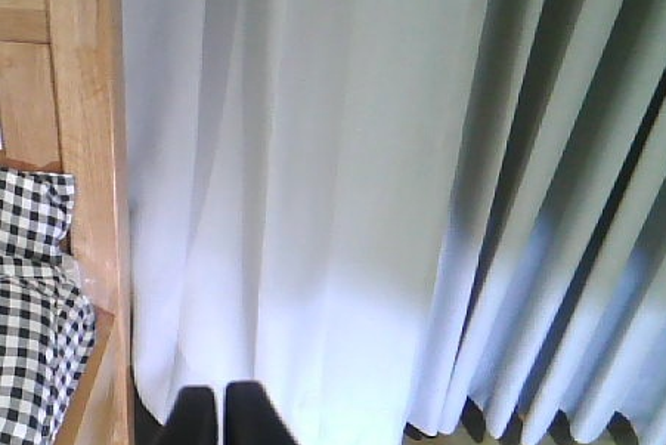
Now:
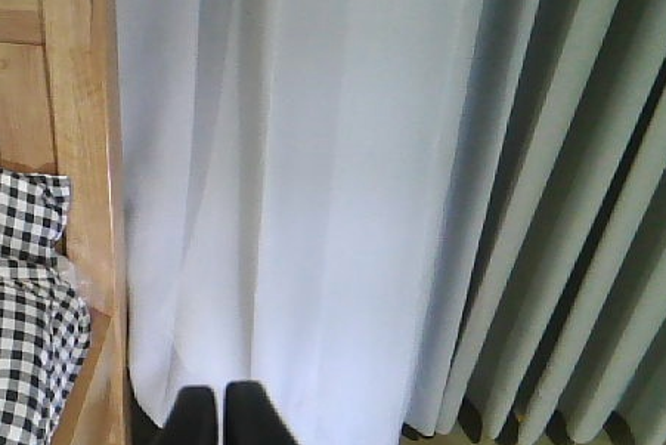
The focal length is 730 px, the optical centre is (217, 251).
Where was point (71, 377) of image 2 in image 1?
[76, 375]
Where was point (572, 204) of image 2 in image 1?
[576, 204]
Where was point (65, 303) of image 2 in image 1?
[70, 302]
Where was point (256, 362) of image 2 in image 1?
[259, 363]
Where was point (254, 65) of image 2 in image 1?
[259, 65]
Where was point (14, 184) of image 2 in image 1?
[19, 182]
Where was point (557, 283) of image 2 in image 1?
[561, 283]
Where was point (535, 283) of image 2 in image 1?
[538, 283]
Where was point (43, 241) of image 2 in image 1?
[48, 240]
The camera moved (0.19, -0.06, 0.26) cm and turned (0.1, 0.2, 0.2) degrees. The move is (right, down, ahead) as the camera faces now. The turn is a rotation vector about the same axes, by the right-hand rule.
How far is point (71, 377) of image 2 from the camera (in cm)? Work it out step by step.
Same point in image 1: (76, 375)
Lens distortion: small
With the camera's turn undone = (76, 375) rotated by (-0.1, -0.2, -0.2) degrees = (74, 377)
Disparity in x = 74 - 71 = 3 px, too small to triangulate
Estimated depth ≈ 81.6 cm
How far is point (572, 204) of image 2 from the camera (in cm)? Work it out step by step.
Same point in image 1: (576, 204)
Lens distortion: small
With the camera's turn undone = (576, 204) rotated by (-0.1, -0.2, -0.2) degrees = (573, 204)
Disparity in x = 573 - 572 = 1 px, too small to triangulate
Estimated depth ≈ 104.5 cm
